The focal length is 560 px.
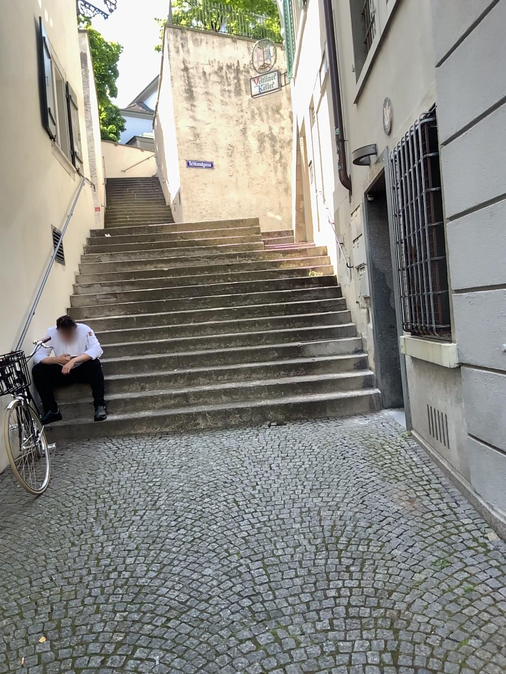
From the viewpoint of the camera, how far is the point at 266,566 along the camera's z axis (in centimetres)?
275

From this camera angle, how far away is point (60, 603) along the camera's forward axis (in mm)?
2574

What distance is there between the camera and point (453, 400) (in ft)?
10.9

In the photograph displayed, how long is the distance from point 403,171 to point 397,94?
25.0 inches

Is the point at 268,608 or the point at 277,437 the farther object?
the point at 277,437

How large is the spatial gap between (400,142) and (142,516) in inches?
115

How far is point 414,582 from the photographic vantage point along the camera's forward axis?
249 centimetres

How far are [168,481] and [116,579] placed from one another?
126cm

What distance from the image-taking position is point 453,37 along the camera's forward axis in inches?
111

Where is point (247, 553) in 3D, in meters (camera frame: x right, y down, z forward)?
(-0.03, 1.12, 2.90)

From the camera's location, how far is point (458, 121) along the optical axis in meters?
2.81

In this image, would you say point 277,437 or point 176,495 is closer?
point 176,495

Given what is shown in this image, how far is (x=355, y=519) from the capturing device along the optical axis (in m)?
3.16

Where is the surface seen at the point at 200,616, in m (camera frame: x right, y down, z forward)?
(-0.23, 1.20, 2.40)

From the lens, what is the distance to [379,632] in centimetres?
219

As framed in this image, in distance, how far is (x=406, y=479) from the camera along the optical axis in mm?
3637

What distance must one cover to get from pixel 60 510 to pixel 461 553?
2427 millimetres

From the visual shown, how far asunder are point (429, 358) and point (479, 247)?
101cm

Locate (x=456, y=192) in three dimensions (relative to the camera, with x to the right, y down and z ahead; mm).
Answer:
(1050, -743, 2928)

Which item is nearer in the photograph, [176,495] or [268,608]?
[268,608]

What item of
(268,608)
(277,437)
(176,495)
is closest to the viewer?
(268,608)

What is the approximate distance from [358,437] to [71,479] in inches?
89.7

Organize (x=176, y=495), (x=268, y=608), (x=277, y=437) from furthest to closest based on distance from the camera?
(x=277, y=437), (x=176, y=495), (x=268, y=608)
